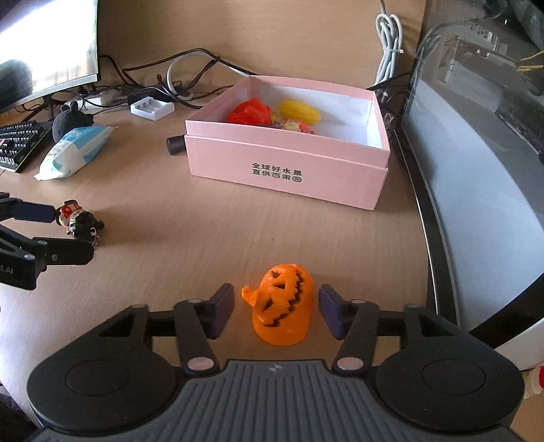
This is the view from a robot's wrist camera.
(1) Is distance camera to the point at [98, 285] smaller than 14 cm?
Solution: No.
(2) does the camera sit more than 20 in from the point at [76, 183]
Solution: No.
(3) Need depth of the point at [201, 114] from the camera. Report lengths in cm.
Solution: Roughly 25.1 cm.
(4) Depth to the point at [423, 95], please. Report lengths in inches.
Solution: Roughly 10.6 in.
